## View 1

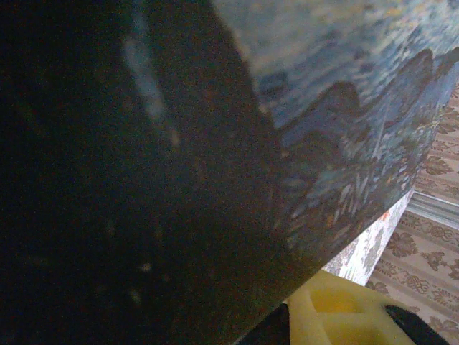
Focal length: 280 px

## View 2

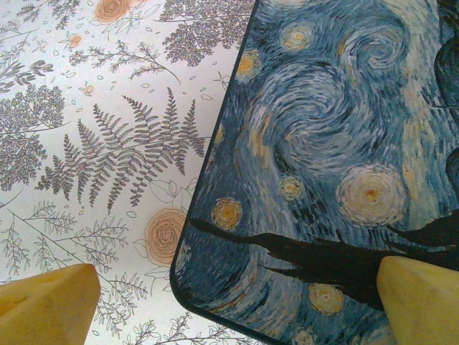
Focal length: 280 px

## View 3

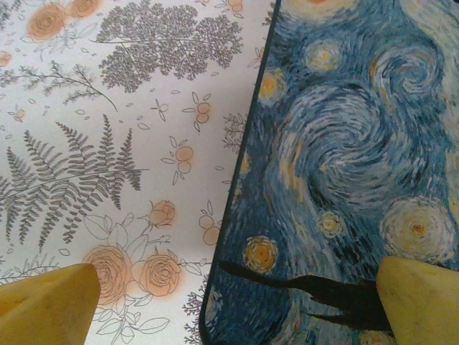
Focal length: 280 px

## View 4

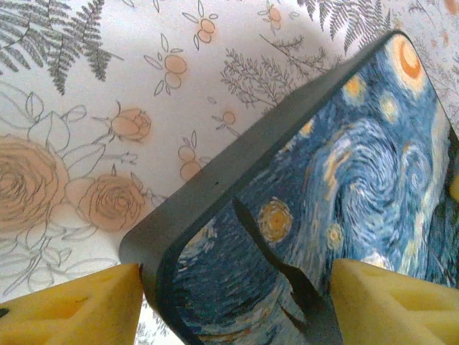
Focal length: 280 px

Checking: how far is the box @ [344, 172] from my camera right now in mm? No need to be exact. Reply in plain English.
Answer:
The camera is 105 mm from the box @ [344, 172].
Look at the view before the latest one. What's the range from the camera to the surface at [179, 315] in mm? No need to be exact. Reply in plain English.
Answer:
174 mm.
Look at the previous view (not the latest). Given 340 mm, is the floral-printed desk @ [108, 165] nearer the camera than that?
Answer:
Yes.
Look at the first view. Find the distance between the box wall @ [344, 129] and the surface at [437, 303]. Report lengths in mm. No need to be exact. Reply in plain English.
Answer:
Around 739 mm.
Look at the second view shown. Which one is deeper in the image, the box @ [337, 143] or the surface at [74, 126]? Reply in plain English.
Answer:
The surface at [74, 126] is further.
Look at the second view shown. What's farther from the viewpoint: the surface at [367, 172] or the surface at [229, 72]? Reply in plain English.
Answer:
The surface at [229, 72] is further.
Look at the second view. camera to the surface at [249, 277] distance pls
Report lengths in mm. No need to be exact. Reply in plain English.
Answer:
106 mm.
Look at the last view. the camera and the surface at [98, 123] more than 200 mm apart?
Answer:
No.
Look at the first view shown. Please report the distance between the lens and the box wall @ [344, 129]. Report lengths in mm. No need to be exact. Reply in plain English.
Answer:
Its depth is about 55 mm.
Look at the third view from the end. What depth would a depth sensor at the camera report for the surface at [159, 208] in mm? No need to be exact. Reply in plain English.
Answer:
206 mm or so.
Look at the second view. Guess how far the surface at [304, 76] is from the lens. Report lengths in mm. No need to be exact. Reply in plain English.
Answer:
122 mm or so.
